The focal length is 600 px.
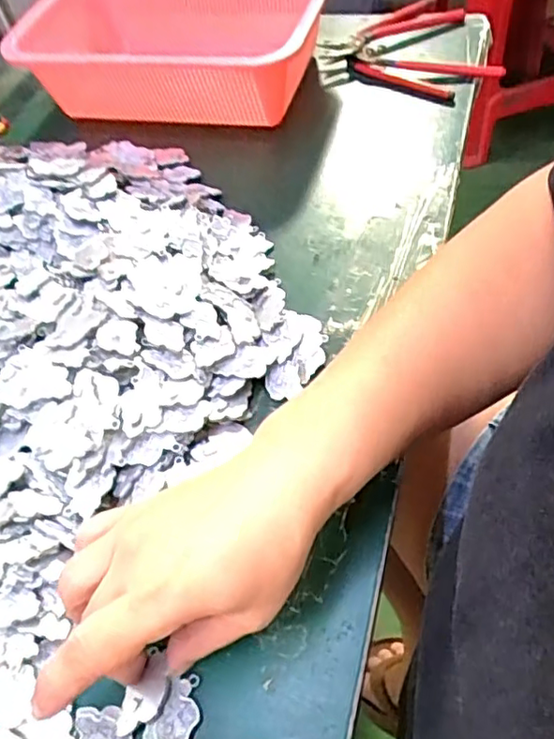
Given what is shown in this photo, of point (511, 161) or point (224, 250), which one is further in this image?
point (511, 161)

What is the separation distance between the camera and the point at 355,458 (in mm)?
261

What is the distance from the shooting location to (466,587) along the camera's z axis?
207mm

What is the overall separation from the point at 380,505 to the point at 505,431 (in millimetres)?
120

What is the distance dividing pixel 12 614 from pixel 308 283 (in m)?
0.27

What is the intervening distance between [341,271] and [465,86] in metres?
0.23

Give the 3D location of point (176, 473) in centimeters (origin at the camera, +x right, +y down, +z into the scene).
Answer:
(-5.3, 5.5, 32.3)

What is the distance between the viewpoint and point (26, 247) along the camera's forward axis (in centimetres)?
46.9

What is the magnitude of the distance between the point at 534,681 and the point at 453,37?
574 mm

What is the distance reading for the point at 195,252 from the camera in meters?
0.42

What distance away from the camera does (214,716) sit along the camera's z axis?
0.885ft

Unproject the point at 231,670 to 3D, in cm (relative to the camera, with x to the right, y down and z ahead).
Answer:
(-2.1, 14.1, 27.9)

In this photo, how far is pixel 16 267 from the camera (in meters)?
0.47

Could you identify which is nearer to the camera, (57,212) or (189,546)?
(189,546)

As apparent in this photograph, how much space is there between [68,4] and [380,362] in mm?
557

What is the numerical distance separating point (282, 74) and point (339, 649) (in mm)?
404

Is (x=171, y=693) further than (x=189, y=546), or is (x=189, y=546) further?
(x=171, y=693)

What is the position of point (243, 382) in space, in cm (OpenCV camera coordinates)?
(-2.0, 0.8, 36.0)

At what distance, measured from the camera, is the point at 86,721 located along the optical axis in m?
0.27

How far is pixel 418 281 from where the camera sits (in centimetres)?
30.1

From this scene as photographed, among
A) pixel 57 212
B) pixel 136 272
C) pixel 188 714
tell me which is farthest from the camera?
pixel 57 212

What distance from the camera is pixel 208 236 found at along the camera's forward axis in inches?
17.19

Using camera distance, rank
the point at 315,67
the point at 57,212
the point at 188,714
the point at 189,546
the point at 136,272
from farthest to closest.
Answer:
the point at 315,67, the point at 57,212, the point at 136,272, the point at 188,714, the point at 189,546
